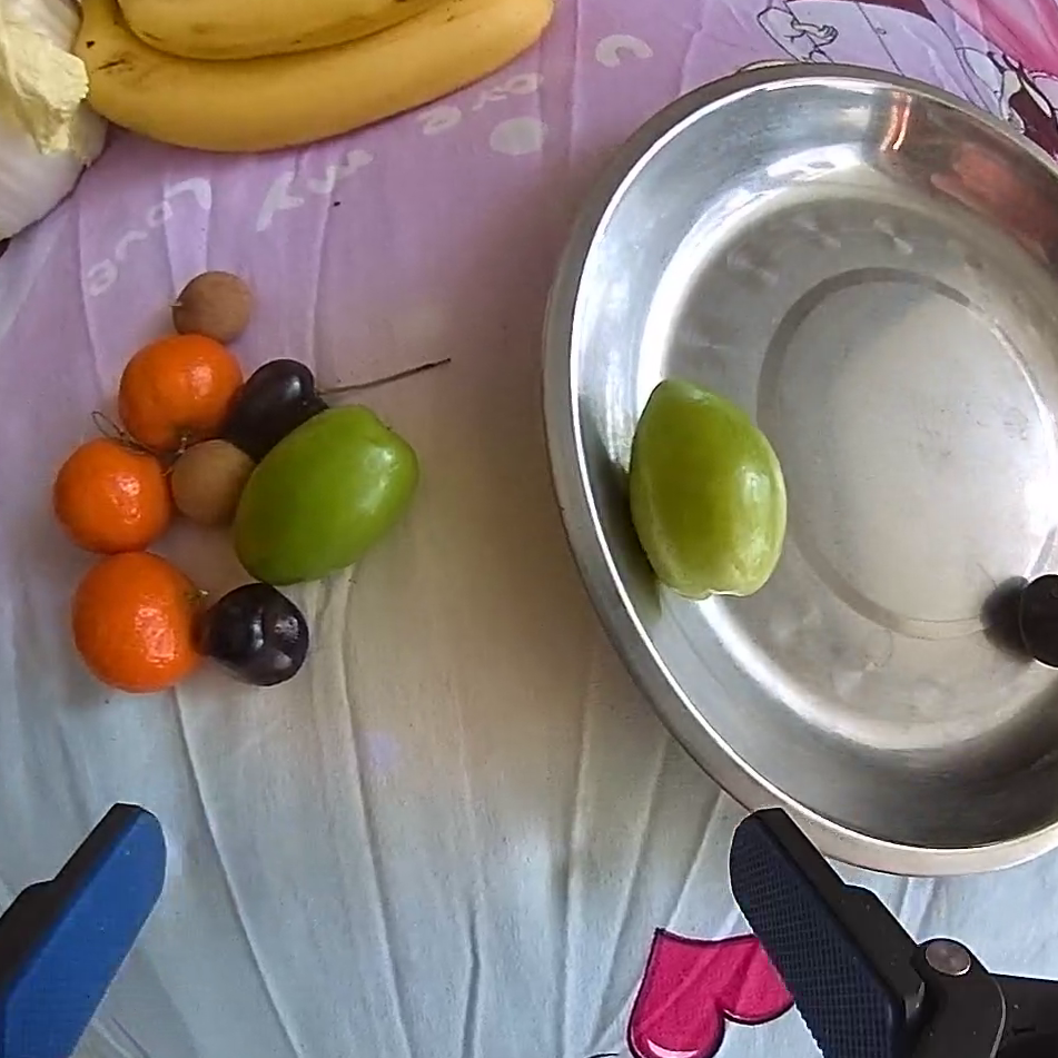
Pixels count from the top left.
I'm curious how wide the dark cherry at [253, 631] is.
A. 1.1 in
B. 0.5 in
A
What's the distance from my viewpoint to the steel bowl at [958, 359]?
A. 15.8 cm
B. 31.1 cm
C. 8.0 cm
A
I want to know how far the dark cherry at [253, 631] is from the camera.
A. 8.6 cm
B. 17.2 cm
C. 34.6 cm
B
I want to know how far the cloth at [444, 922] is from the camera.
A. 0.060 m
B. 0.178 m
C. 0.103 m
B
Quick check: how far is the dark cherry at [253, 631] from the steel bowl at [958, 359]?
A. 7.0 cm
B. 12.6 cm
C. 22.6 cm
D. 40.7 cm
C
